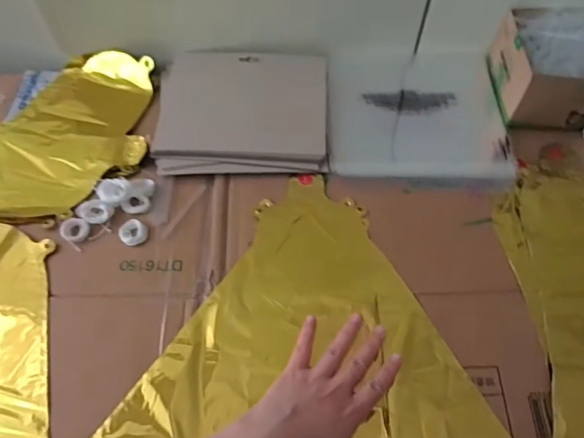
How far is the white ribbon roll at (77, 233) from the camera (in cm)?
47.4
